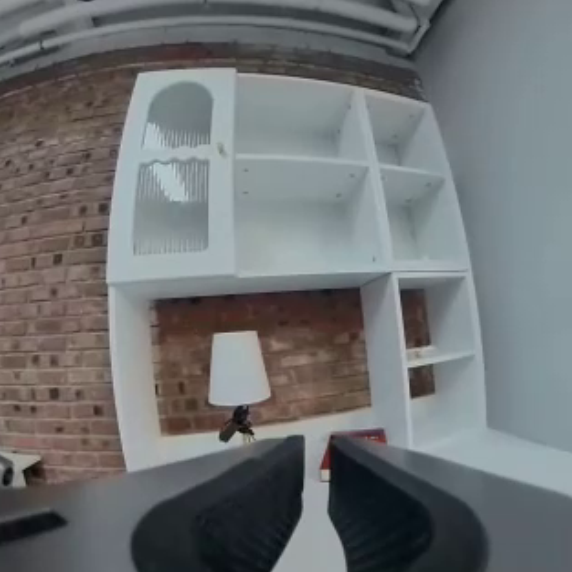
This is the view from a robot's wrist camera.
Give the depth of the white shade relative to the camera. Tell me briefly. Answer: Depth: 649 millimeters.
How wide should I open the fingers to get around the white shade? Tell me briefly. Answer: Roughly 132 millimeters.
